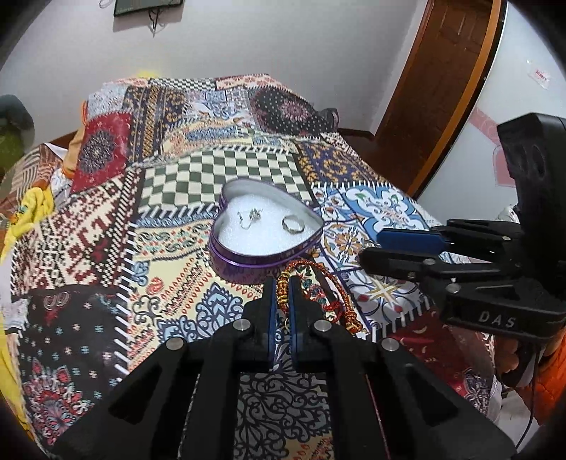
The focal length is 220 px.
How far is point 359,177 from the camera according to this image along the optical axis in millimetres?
326

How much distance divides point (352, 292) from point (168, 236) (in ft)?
0.581

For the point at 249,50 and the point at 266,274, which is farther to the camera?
the point at 249,50

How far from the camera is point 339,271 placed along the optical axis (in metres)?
0.194

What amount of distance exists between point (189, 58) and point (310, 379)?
148.3 centimetres

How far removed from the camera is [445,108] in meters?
1.159

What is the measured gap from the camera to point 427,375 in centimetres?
4.5

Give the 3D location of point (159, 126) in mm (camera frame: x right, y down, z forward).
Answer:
(-301, -247, 423)

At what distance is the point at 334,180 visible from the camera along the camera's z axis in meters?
0.310

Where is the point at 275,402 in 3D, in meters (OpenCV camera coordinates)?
(-0.005, 0.109, 0.104)

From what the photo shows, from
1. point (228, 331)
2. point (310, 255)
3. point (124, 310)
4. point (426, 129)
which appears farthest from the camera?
point (426, 129)

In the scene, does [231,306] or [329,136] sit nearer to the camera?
[231,306]

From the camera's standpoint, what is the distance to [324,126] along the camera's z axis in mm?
627

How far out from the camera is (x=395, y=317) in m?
0.153

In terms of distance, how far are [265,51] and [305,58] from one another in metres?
0.308

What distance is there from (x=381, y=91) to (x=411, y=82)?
34.0cm

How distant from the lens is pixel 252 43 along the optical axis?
988mm

